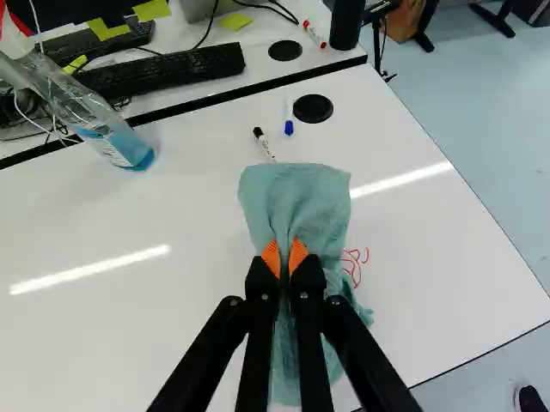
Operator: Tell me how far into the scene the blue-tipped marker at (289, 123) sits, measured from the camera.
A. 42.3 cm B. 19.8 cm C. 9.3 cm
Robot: A
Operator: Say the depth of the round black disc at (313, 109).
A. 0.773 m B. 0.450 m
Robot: B
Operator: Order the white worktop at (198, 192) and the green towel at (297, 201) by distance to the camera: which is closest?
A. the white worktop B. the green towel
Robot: B
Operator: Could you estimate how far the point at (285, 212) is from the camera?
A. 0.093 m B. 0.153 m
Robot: B
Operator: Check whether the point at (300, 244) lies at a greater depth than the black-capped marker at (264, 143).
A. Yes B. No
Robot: B
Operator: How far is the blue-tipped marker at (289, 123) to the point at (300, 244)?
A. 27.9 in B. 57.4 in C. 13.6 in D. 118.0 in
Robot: C
